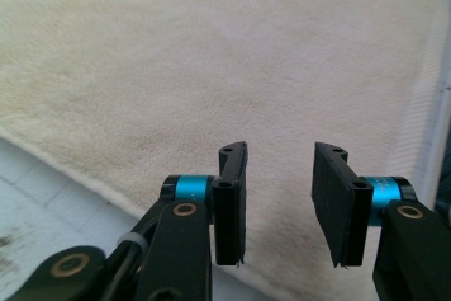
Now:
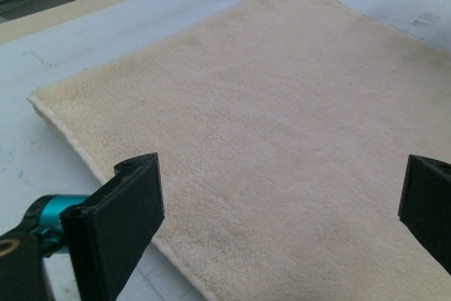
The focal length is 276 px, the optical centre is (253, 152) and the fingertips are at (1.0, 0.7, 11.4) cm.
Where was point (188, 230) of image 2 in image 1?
[23, 108]
